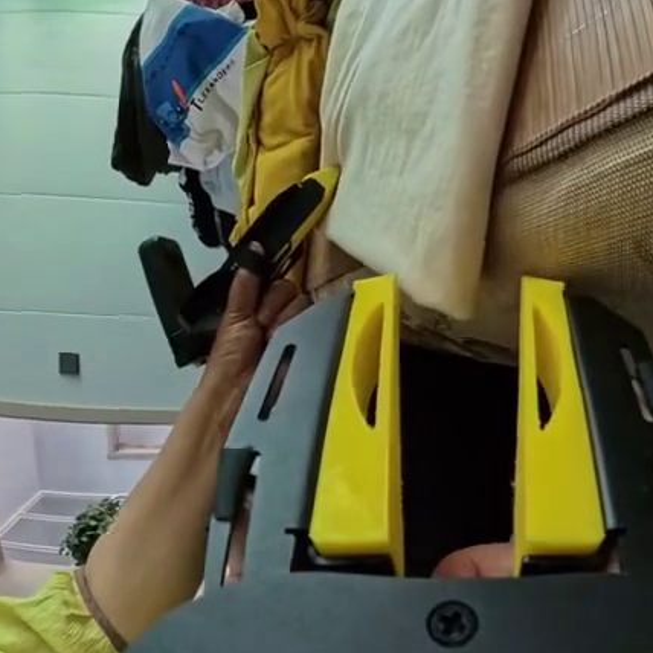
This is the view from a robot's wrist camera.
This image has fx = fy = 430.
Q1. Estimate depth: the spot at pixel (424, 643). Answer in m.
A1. 0.044 m.

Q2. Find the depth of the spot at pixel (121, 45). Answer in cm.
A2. 227.5 cm.

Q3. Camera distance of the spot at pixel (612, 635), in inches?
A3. 1.5 in.

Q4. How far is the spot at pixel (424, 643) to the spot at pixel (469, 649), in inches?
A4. 0.2 in.

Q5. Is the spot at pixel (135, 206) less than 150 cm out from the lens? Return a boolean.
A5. False

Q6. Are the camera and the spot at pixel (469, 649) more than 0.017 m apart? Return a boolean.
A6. True

